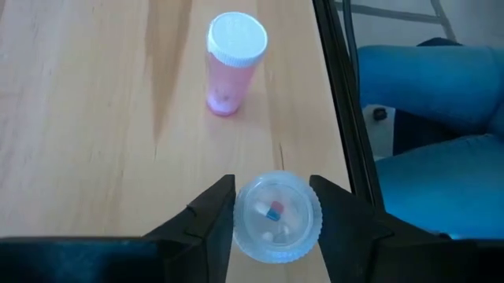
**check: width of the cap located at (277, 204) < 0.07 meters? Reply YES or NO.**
YES

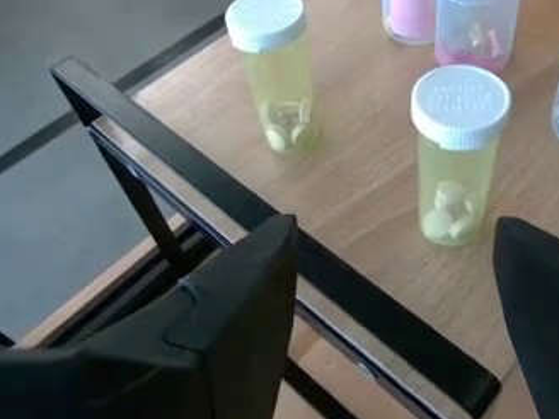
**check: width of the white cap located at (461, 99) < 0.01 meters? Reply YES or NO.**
NO

